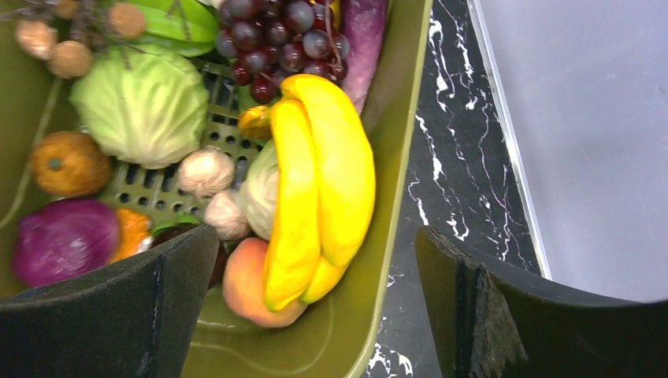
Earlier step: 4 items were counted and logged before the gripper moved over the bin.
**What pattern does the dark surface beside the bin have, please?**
White, marble-like veins

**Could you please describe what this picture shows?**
A gripper's two dark fingers reach over an olive-green bin of assorted fruit and vegetables, which sits on a dark surface beside a pale grey panel.

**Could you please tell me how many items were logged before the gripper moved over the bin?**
4 items were logged before the gripper moved over the bin.

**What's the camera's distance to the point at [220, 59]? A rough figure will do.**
About 34cm from the camera.

